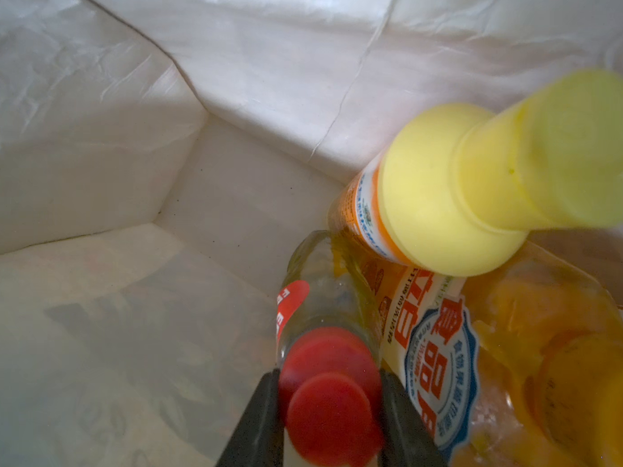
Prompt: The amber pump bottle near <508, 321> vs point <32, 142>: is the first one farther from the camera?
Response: nope

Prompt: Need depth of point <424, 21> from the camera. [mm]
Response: 78 mm

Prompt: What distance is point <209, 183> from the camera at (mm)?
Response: 265 mm

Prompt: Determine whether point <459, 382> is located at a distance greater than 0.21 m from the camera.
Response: nope

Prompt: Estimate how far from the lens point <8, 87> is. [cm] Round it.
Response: 12 cm

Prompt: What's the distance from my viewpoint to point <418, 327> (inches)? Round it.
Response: 5 in

